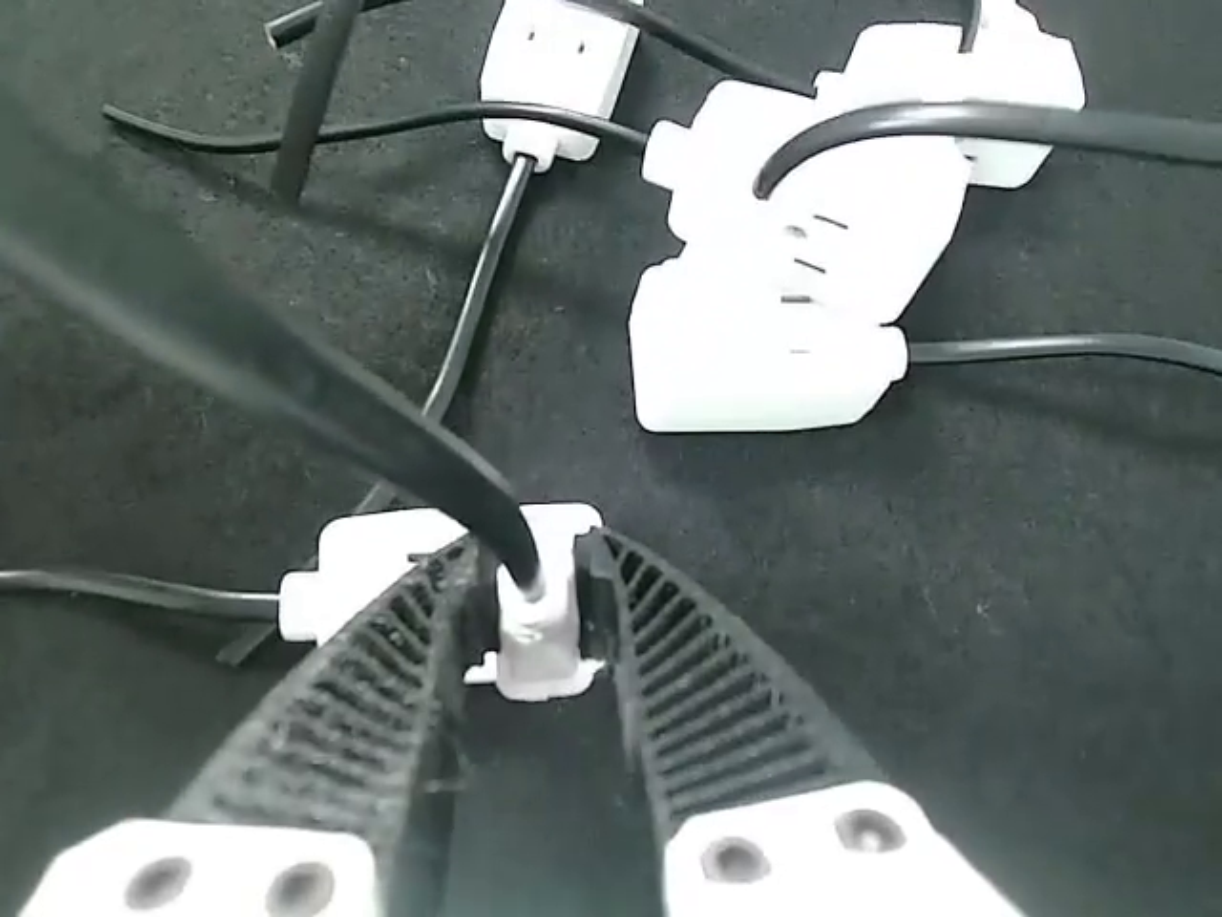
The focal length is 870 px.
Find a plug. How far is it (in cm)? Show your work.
Location: (736, 354)
Opposite edges: (631, 341), (904, 341)
Apparent span = 904 - 631 = 273 px
Physical span ≈ 5.5 cm
Depth = focal length × physical span / apparent span = 870 × 5.5 / 273 = 17.5 cm
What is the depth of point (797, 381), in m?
0.17
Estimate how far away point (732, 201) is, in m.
0.15
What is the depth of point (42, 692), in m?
0.16
